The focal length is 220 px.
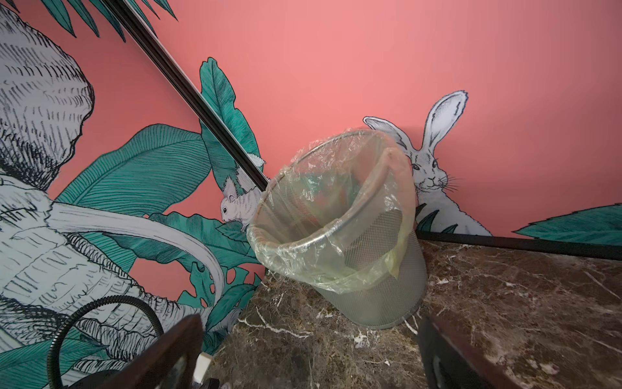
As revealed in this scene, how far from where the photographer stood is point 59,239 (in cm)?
46.5

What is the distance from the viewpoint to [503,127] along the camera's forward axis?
0.32m

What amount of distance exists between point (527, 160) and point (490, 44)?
17.4 cm

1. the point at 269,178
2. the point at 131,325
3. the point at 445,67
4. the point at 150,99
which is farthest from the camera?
the point at 269,178

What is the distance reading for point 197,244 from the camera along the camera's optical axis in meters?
0.65

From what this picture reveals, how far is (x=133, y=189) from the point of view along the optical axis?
554mm

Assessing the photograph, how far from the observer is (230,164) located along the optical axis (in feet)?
2.40

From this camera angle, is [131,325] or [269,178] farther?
[269,178]

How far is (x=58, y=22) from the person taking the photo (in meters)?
0.47

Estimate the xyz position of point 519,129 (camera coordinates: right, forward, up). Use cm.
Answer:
(30.2, 31.1, 9.7)

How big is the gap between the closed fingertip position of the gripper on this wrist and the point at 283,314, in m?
0.55

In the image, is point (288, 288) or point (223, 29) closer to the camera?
point (223, 29)

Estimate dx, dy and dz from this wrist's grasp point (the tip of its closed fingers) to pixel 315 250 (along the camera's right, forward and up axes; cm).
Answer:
(1.0, 16.9, -0.5)

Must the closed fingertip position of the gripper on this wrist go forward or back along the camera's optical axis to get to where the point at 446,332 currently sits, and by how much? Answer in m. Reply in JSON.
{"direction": "back", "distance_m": 0.018}

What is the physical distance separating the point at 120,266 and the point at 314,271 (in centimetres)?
53.3

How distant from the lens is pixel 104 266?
20.18 inches

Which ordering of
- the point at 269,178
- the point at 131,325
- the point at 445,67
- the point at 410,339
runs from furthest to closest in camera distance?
1. the point at 269,178
2. the point at 131,325
3. the point at 410,339
4. the point at 445,67

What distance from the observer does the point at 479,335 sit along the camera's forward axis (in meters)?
0.34

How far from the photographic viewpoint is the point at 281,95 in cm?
49.9

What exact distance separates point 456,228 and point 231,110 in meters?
0.64

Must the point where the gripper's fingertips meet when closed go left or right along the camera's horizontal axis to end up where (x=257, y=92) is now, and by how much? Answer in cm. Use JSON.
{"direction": "left", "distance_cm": 12.2}

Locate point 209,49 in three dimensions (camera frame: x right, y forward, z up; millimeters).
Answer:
(-233, 515, 338)

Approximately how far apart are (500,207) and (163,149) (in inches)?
31.26

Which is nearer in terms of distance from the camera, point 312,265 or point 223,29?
point 312,265

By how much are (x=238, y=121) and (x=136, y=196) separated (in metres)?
0.33

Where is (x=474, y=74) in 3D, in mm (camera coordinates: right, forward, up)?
(227, 297, 163)

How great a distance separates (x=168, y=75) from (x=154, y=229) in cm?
39.9
